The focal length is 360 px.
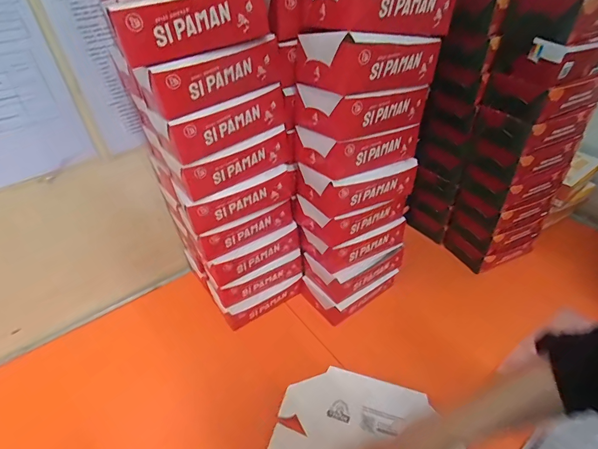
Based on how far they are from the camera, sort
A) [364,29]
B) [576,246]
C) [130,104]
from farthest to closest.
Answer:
[576,246] > [130,104] > [364,29]

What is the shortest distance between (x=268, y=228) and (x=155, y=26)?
359mm

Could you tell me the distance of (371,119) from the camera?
0.513 metres

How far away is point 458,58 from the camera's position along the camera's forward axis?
0.650 metres

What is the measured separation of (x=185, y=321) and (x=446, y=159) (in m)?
0.660

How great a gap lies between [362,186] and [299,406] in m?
0.381

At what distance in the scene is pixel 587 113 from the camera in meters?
0.674

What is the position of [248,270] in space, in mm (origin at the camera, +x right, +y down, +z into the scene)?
(-96, 87, 681)

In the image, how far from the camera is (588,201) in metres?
0.908

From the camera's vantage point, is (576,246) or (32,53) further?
(576,246)

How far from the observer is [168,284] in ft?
2.755

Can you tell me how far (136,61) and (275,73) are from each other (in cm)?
18.7

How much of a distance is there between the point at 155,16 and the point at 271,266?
1.500ft

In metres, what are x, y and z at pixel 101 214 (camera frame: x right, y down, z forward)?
(-0.381, -0.018, 0.695)

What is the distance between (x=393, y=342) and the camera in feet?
2.816

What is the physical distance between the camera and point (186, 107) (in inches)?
18.32

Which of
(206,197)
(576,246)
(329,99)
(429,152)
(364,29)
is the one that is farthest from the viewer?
(576,246)

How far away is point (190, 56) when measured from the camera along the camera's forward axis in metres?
0.434

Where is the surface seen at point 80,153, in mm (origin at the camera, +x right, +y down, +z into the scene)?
(-382, -124, 630)

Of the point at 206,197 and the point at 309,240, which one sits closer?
the point at 206,197

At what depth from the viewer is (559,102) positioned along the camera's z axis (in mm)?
616

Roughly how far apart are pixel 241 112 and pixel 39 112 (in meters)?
0.334

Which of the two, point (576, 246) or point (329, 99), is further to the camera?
point (576, 246)
